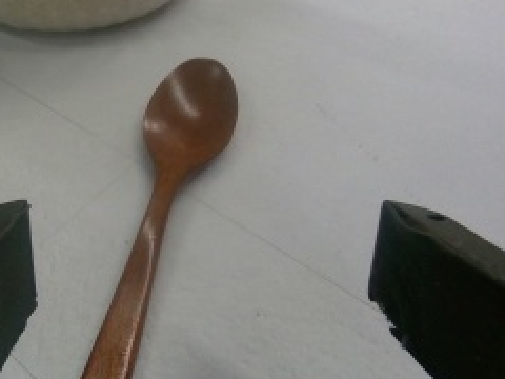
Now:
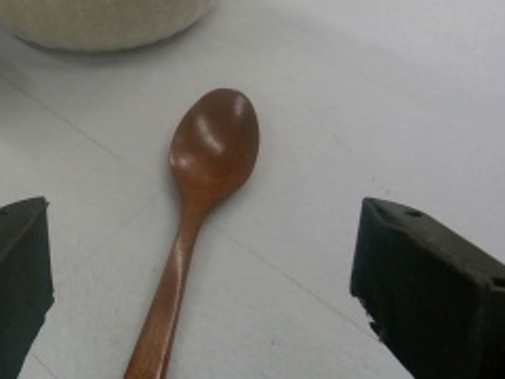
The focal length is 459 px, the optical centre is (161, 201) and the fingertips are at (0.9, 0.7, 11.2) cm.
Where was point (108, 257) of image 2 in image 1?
[76, 232]
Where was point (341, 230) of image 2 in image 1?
[328, 197]
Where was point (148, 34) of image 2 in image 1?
[120, 10]
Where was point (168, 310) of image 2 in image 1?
[139, 284]
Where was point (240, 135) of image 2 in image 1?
[218, 102]
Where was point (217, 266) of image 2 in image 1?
[194, 237]
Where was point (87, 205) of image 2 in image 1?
[55, 180]
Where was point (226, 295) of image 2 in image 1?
[205, 266]
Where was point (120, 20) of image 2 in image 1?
out of view
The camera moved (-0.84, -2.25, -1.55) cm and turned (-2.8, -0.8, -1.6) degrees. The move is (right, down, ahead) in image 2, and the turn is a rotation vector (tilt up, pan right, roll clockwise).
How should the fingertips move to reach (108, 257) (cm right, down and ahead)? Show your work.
Same point in image 1: (76, 232)
Lens distortion: small
Corrected for the turn = (76, 232) rotated by (2.8, 0.8, 1.6) degrees = (82, 207)
Shift in y = 207 - 257 = -50 px
Pixels from centre = 207 - 201 = 6 px
Depth = (focal length * move down - pixels from centre * move ahead) / shift = (459 * (-2.25) - 6 * (-1.55)) / (-50) = (-1032.75 - (-9.3)) / (-50) = -1023.45 / (-50) = 20.5 cm
Right of the camera = (x - centre x) * depth / focal length = (108 - 161) * 20.5 / 459 = -2.4 cm
Down from the camera = (y - centre y) * depth / focal length = (257 - 201) * 20.5 / 459 = 2.5 cm
From the fingertips = (right, down, depth) - fingertips = (-2.4, 2.5, 20.5) - (0.9, 0.7, 11.2) = (-3.3, 1.8, 9.3) cm
Would closing now pinch that exact spot? no
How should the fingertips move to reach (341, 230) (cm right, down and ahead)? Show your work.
Same point in image 1: (328, 197)
Lens distortion: small
Corrected for the turn = (328, 197) rotated by (2.8, 0.8, 1.6) degrees = (336, 179)
Shift in y = 179 - 230 = -51 px
Pixels from centre = 179 - 201 = -22 px
Depth = (focal length * move down - pixels from centre * move ahead) / shift = (459 * (-2.25) - (-22) * (-1.55)) / (-51) = (-1032.75 - 34.1) / (-51) = -1066.85 / (-51) = 20.9 cm
Right of the camera = (x - centre x) * depth / focal length = (341 - 161) * 20.9 / 459 = 8.2 cm
Down from the camera = (y - centre y) * depth / focal length = (230 - 201) * 20.9 / 459 = 1.3 cm
From the fingertips = (right, down, depth) - fingertips = (8.2, 1.3, 20.9) - (0.9, 0.7, 11.2) = (7.3, 0.6, 9.7) cm
Would closing now pinch that exact spot? no
